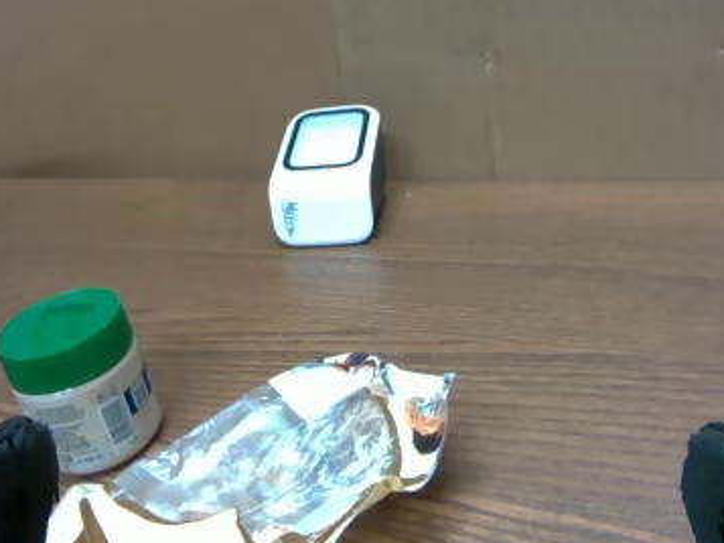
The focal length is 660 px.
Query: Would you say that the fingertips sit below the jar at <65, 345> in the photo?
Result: yes
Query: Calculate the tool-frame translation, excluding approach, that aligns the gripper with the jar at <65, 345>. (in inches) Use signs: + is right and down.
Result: [-6.1, 5.0]
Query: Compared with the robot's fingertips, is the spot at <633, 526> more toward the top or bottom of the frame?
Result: bottom
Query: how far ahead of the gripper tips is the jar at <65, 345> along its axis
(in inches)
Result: 7.8
